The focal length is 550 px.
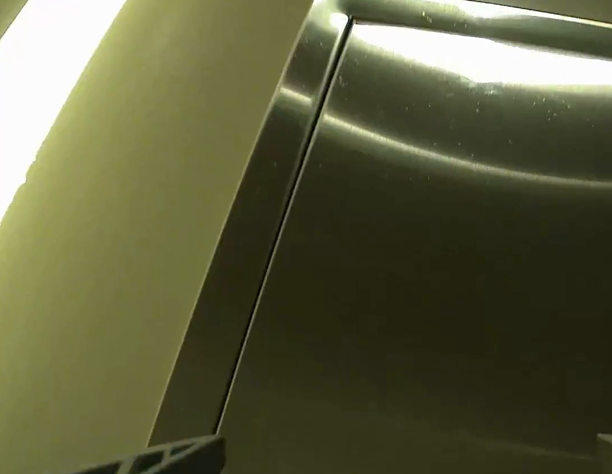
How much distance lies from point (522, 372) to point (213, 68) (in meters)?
0.226

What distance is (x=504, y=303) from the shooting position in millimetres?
215

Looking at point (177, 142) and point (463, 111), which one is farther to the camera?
point (177, 142)

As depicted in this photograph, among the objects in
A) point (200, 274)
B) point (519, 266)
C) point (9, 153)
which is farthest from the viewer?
point (9, 153)

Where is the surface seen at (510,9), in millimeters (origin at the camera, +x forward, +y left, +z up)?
(295, -110, 129)

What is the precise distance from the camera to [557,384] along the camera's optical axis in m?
0.195

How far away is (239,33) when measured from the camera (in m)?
0.322

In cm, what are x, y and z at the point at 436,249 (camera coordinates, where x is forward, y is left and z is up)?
(23.2, -5.5, -0.4)

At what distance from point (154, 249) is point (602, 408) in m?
0.206

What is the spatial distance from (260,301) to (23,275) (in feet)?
0.393

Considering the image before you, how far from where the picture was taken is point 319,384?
0.213 metres

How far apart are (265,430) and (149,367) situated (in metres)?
0.059

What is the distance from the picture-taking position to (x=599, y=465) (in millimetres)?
178

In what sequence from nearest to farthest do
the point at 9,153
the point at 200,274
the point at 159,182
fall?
the point at 200,274
the point at 159,182
the point at 9,153

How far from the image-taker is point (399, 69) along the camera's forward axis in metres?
0.284

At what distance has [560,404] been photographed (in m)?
0.191

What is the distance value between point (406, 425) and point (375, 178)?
0.372 ft

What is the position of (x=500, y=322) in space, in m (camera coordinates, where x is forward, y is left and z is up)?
(0.211, -0.077, -0.034)

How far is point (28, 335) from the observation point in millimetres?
254

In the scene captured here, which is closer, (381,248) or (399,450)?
(399,450)

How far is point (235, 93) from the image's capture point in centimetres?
30.0

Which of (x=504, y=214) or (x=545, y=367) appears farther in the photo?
(x=504, y=214)

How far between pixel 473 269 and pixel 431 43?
0.134m
